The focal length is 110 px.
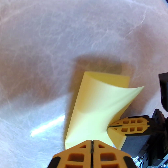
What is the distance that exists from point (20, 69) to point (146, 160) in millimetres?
205

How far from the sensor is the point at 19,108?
0.102 metres

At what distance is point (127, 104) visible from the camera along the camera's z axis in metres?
0.164

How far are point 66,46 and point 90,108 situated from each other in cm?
7.6

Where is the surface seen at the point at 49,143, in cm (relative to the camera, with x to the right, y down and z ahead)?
(-4.7, 8.0, 12.9)

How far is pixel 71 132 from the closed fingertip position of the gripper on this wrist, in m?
0.053

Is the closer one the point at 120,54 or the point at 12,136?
the point at 12,136

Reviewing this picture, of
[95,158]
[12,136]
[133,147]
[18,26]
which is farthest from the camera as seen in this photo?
[133,147]

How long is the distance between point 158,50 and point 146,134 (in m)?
0.167

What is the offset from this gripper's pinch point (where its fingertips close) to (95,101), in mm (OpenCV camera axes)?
(15, -29, 39)

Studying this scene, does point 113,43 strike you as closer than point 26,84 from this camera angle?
No

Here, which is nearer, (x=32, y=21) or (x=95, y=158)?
(x=95, y=158)

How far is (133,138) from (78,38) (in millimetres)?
143

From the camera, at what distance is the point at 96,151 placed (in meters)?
0.067

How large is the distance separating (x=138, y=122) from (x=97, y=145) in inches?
4.48

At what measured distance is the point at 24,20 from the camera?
0.081 metres

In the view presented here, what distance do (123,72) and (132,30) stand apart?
0.219 feet

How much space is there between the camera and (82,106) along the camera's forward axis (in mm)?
130

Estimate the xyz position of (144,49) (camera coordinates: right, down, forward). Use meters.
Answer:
(0.101, -0.059, 0.160)

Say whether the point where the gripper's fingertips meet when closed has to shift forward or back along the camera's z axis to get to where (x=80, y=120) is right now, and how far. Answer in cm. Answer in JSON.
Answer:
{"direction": "forward", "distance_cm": 4.6}

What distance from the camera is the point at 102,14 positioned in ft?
0.372

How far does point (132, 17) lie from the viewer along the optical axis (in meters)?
0.133

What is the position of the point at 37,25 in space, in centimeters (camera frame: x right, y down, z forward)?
(-4.6, -5.8, 8.9)

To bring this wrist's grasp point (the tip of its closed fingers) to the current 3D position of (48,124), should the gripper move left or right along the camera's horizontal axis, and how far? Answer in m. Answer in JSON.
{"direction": "left", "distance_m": 0.042}

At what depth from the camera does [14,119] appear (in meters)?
0.101

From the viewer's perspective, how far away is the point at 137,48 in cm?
15.2

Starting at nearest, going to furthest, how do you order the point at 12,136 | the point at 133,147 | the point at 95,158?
the point at 95,158 < the point at 12,136 < the point at 133,147
